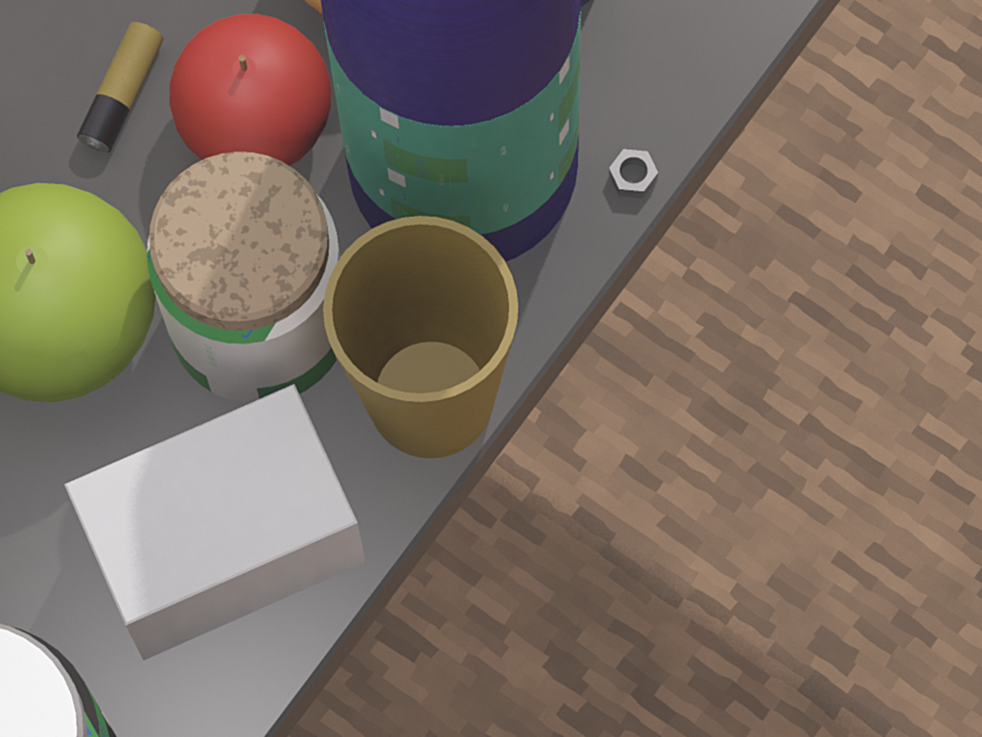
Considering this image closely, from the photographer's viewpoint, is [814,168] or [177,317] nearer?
[177,317]

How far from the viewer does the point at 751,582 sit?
2.173 meters

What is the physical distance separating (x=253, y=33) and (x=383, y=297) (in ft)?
0.381

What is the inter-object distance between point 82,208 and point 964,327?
0.975 metres

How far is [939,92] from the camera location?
2.260 m

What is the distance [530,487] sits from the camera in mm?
2192

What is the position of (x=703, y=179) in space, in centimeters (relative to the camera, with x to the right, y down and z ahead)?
(8.2, -7.3, 143.5)

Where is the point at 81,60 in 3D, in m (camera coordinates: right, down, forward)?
(-0.158, -0.118, 1.428)

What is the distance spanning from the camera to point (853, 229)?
7.333 ft

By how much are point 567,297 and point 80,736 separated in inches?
11.38

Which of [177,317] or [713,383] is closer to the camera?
[177,317]

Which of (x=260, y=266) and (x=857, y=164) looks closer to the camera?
(x=260, y=266)

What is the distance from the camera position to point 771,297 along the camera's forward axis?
7.296 feet

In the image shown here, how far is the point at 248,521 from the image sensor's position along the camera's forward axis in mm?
1312

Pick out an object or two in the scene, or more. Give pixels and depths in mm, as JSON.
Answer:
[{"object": "box", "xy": [218, 522], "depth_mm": 1312}, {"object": "jar", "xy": [245, 274], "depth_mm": 1295}]

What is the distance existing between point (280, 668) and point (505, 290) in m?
0.175

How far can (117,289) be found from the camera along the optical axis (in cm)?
133.5

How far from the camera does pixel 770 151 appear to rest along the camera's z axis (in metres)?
2.251
